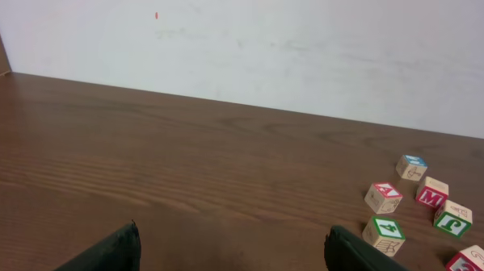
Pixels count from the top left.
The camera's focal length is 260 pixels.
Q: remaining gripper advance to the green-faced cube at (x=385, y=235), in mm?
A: Something like 143 mm.
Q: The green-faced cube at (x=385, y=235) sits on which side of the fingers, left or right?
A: Should be right.
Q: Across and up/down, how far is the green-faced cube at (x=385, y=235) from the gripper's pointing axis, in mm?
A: Move the gripper 166 mm right and 142 mm down.
